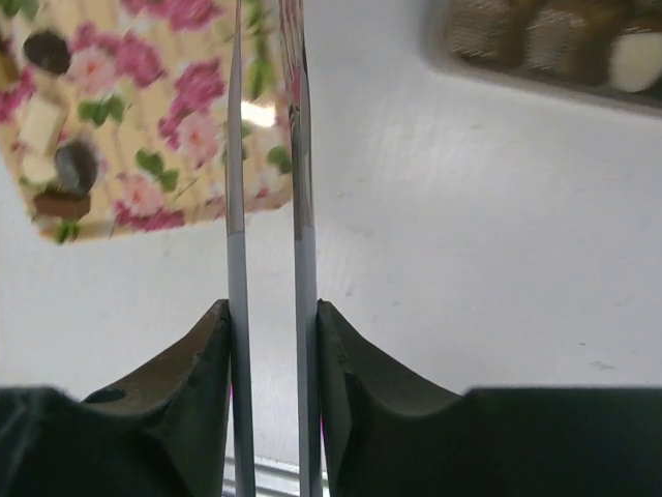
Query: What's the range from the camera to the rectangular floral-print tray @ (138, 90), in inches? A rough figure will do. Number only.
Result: 12
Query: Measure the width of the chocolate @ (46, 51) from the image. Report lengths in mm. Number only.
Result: 31
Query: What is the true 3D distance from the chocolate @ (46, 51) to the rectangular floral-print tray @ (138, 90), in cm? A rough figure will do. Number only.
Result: 6
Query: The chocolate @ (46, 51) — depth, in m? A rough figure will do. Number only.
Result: 0.30
